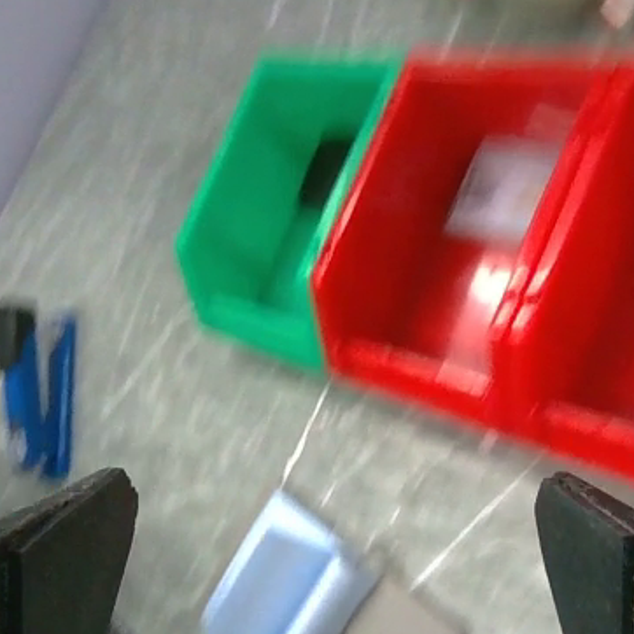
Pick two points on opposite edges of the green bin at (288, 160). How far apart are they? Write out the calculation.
Actual size ≈ 18.0 cm
Opposite edges: (241, 340), (312, 60)
Size in pixels = √((312 - 241)² + (340 - 60)²) = 289 px
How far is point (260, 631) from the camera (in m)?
0.409
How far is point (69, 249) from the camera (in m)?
0.648
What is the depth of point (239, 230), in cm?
46.6
